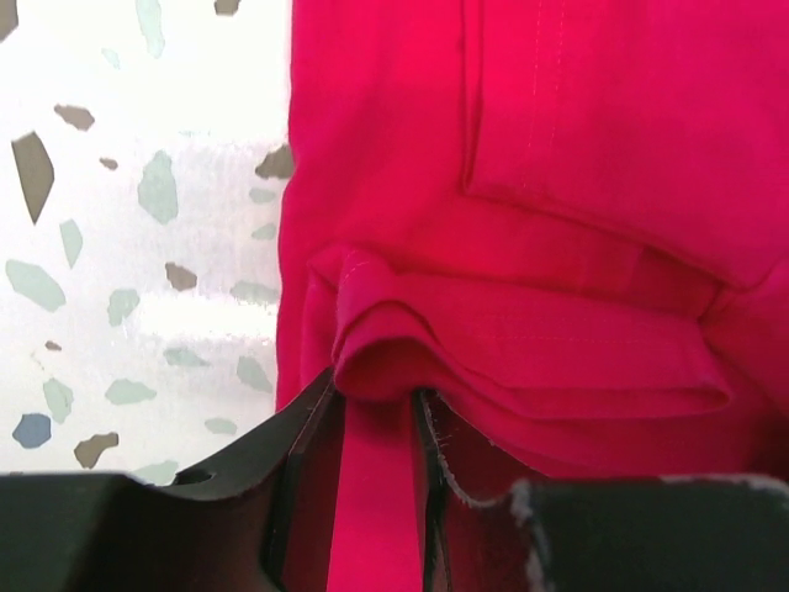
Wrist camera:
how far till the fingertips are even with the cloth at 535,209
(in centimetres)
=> About 3.7cm
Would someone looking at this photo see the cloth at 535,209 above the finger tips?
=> Yes
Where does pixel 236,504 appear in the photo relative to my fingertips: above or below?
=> Below
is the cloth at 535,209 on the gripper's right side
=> Yes
